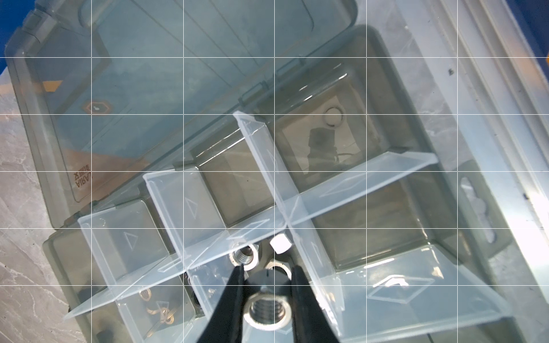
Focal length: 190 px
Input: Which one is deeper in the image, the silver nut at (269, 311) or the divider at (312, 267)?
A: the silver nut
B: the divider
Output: B
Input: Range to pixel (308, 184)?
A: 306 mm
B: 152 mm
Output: B
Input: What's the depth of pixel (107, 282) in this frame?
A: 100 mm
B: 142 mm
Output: B
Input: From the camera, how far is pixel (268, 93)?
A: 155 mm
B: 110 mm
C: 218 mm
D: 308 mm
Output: B
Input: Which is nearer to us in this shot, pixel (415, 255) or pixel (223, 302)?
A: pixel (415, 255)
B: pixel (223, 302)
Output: B
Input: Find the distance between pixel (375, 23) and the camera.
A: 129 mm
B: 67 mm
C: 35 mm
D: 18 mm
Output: A
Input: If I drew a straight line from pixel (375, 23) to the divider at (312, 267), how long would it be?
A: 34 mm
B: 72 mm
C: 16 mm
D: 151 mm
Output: D
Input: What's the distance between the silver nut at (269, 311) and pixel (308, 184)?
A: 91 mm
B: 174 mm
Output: A
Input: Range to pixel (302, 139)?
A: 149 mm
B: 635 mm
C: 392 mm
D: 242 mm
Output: A
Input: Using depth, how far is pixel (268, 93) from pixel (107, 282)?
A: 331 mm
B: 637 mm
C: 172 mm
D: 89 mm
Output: C
